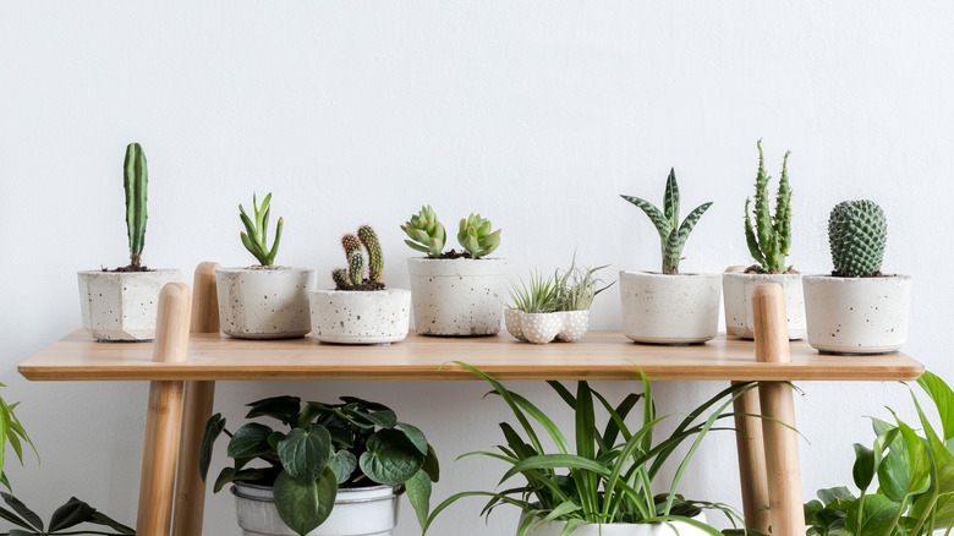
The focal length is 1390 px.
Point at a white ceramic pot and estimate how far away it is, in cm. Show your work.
Location: (857, 313)
Edges: (807, 312), (909, 313)
Apparent size = √((909 − 807)² + (313 − 312)²) = 102 px
Real size ≈ 10.6 cm
Distance from the camera = focal length × real size ÷ apparent size = 1390 × 10.6 ÷ 102 = 144.5 cm
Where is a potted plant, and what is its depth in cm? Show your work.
Location: (766, 257)
Edges: (751, 338), (761, 140)
Apparent size = √((761 − 751)² + (338 − 140)²) = 198 px
Real size ≈ 22.5 cm
Distance from the camera = focal length × real size ÷ apparent size = 1390 × 22.5 ÷ 198 = 158.0 cm
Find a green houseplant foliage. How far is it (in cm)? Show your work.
Location: (769, 224)
Edges: (761, 140), (769, 273)
Apparent size = √((769 − 761)² + (273 − 140)²) = 133 px
Real size ≈ 15.1 cm
Distance from the camera = focal length × real size ÷ apparent size = 1390 × 15.1 ÷ 133 = 157.8 cm
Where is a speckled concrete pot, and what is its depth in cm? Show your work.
Location: (121, 302)
Edges: (82, 313), (181, 279)
Apparent size = √((181 − 82)² + (313 − 279)²) = 105 px
Real size ≈ 11.6 cm
Distance from the camera = focal length × real size ÷ apparent size = 1390 × 11.6 ÷ 105 = 153.6 cm
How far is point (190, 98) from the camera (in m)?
1.712
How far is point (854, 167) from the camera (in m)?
1.716
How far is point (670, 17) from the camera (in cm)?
171.5
